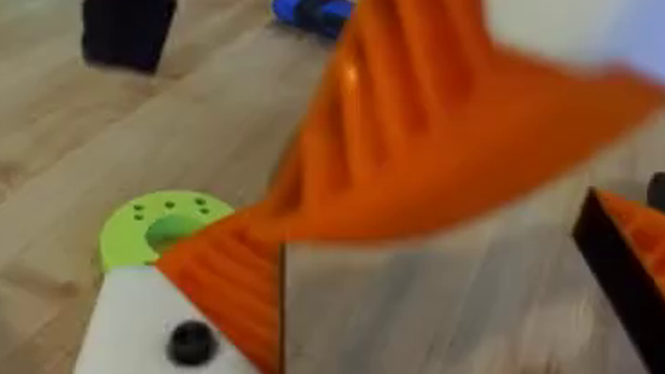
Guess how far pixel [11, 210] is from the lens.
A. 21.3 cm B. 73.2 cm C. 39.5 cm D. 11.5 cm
C. 39.5 cm
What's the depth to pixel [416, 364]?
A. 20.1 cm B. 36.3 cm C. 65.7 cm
B. 36.3 cm
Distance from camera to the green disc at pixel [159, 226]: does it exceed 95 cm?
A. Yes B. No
B. No
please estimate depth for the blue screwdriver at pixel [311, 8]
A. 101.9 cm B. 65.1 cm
B. 65.1 cm
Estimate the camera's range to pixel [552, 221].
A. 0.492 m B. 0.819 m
A. 0.492 m
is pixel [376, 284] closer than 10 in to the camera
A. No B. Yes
A. No
